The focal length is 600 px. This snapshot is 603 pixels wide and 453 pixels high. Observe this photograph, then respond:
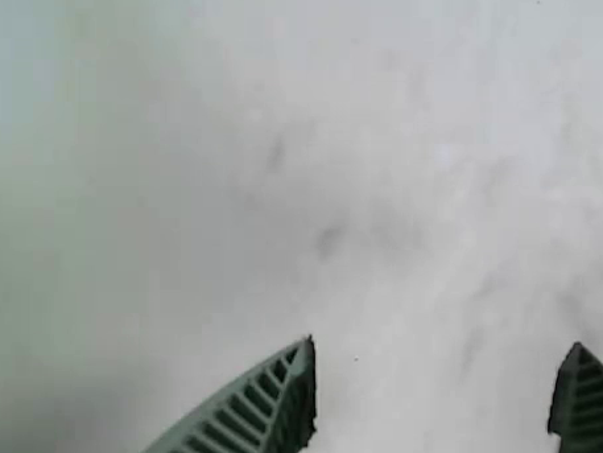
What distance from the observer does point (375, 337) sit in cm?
16.0

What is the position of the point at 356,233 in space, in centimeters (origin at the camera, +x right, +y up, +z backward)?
(1.5, -0.2, -16.2)

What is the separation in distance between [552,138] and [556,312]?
4.7 cm

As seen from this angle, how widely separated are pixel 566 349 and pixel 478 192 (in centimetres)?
4.8

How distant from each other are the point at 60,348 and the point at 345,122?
0.10 metres

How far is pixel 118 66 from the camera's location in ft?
0.56

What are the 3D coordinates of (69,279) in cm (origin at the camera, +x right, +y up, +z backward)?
(-6.3, -1.4, -16.7)

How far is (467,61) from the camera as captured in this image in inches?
6.43

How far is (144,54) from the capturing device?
0.560ft

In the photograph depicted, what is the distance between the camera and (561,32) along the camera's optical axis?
16.2cm

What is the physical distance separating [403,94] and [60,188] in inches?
3.83

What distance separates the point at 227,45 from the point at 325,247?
0.06 metres

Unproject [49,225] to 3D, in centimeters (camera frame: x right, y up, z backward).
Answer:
(-6.9, 0.0, -16.9)

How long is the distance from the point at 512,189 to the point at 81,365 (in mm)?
126

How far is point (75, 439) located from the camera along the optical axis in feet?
0.54

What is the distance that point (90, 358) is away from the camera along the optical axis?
165 mm

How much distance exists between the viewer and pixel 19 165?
0.17 meters

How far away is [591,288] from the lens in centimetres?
15.7
